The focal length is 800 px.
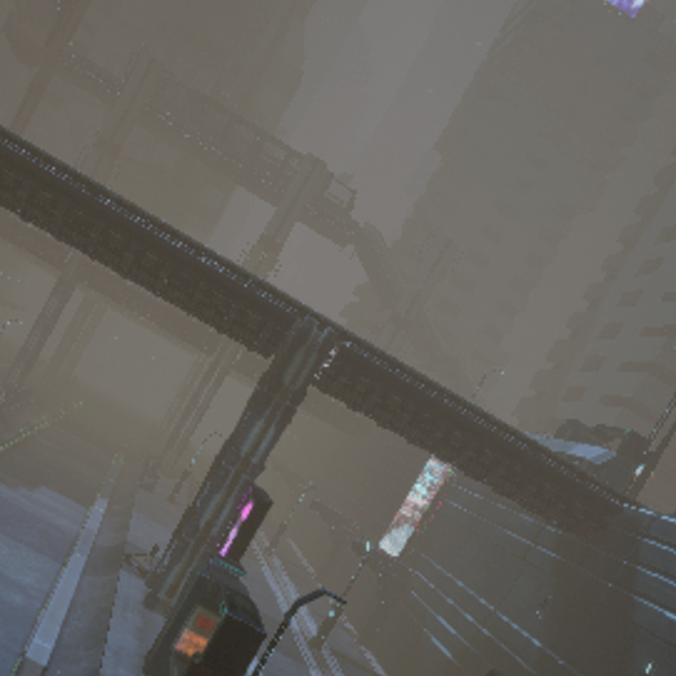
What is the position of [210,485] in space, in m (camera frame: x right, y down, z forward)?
(-4.85, 5.58, 28.90)

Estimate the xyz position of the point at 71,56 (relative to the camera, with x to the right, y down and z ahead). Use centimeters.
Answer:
(-2404, -2420, 7234)

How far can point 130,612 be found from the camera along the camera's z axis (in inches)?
1018

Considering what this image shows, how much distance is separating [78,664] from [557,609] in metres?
18.2

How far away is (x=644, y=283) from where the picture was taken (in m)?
72.0

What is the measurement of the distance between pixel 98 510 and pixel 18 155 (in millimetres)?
20065

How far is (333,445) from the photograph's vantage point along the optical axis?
72.4 meters

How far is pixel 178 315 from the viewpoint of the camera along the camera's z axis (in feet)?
201

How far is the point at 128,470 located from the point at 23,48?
39096 mm

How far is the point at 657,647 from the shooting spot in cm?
2513

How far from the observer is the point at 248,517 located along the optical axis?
24.1 m

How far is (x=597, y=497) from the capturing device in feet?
99.2

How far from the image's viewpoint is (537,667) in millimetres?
28926

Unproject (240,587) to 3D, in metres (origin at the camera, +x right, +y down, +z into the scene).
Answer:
(-2.93, 7.42, 22.55)

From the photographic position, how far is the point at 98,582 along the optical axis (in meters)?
29.4

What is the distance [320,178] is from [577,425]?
38.5 m
